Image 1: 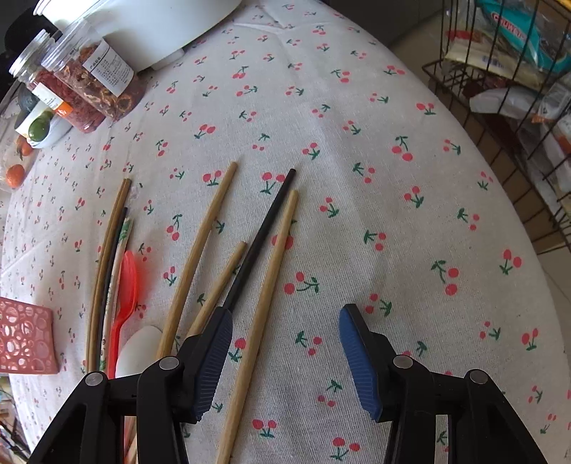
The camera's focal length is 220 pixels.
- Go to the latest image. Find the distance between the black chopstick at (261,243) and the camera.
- 0.145 m
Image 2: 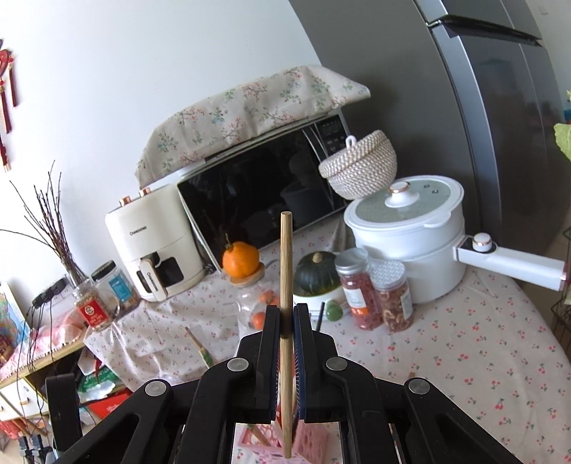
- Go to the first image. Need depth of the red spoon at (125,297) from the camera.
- 0.155 m
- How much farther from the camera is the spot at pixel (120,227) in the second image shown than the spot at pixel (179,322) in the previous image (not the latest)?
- 0.480 m
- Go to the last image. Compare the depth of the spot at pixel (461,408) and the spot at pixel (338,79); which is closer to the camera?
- The spot at pixel (461,408)
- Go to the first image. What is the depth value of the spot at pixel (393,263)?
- 0.124 m
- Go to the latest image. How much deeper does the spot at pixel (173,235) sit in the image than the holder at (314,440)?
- 0.421 m
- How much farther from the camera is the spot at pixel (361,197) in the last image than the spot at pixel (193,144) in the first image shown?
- 0.360 m
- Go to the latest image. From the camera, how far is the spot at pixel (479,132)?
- 0.439 m
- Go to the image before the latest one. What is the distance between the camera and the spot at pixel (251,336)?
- 0.130 m
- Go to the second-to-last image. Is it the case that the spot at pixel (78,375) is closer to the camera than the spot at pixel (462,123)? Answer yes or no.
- Yes
